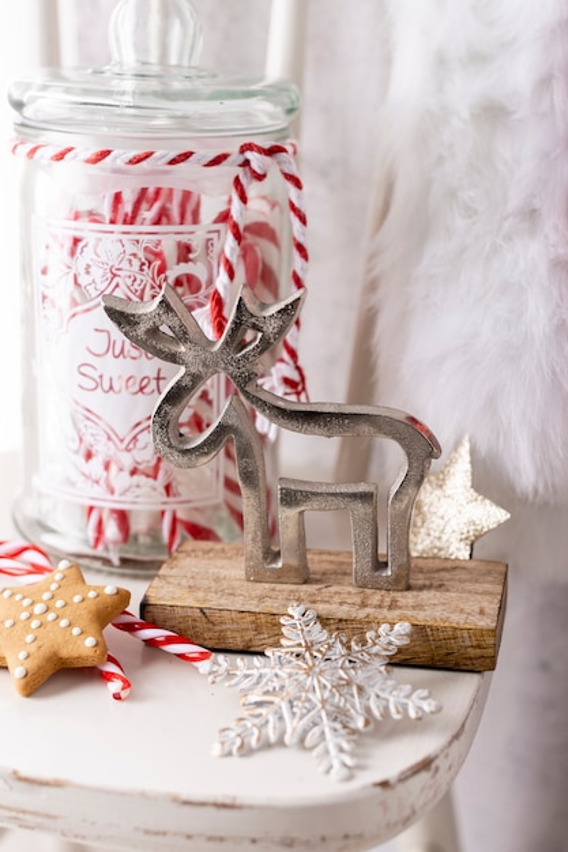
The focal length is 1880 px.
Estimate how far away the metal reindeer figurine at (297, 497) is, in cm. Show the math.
Endpoints: (167, 285), (382, 588)
Actual size: about 15.1 cm
Apparent size = sqrt((382 - 167)^2 + (588 - 285)^2) = 372 px
Depth = focal length * actual size / apparent size = 1880 * 15.1 / 372 = 76.3 cm
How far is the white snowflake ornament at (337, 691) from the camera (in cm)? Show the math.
Endpoints: (240, 703), (438, 703)
Actual size: about 7.5 cm
Apparent size = 438 - 240 = 198 px
Depth = focal length * actual size / apparent size = 1880 * 7.5 / 198 = 71.2 cm
